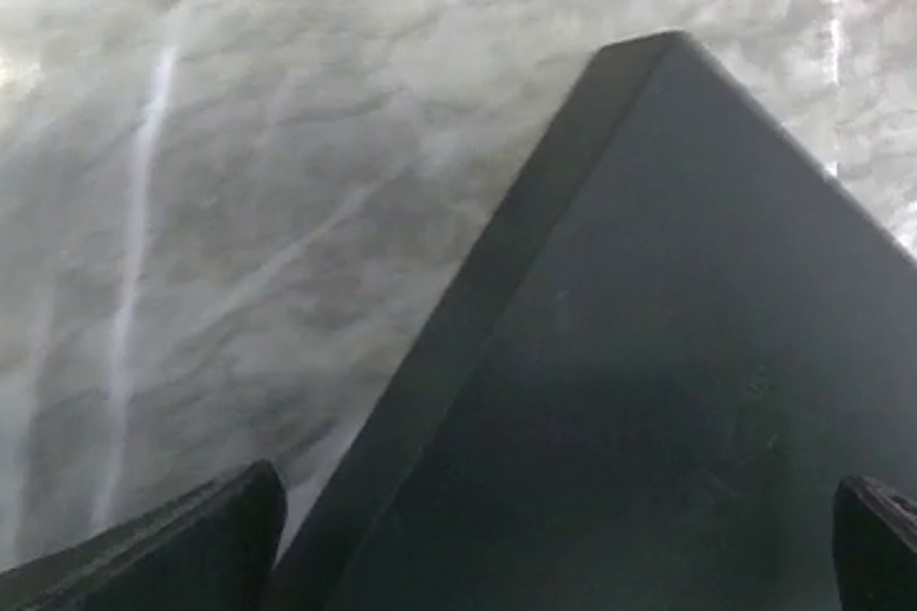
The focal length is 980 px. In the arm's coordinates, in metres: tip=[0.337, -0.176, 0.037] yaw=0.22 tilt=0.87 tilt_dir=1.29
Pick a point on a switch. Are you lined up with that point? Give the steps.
Switch: pixel (617, 524)
Spot straight below the gripper: (548, 495)
Offset right in the image ≈ 0.011 m
Offset up in the image ≈ -0.006 m
Image right, in the arm's axes = (cos(yaw), sin(yaw)) = (cos(0.22), sin(0.22)) = (0.976, 0.218)
Image up, in the arm's axes = (-sin(yaw), cos(yaw)) = (-0.218, 0.976)
Move = offset right × image right + offset up × image up = 0.011 × (0.976, 0.218) + (-0.006) × (-0.218, 0.976) = (0.012, -0.003) m
Target = tip + move = (0.337, -0.176) + (0.012, -0.003) = (0.349, -0.179) m
Distance to move = √(0.012² + (-0.003)²) = 0.012 m
Lined up (within 0.02 m)? 0.012 < 0.02, so yes
